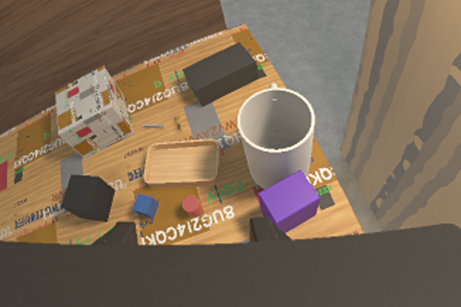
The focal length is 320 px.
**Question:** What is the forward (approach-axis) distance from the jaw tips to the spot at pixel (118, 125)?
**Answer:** about 37.6 centimetres

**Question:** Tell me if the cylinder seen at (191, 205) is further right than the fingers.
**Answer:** no

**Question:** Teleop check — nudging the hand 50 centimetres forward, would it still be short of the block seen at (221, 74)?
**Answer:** no

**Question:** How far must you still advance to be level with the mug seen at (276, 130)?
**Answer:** about 32.4 centimetres

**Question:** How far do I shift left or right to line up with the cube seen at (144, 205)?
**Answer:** 8.5 centimetres to the left

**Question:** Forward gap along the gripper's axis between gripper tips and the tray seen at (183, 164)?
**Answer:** about 34.4 centimetres

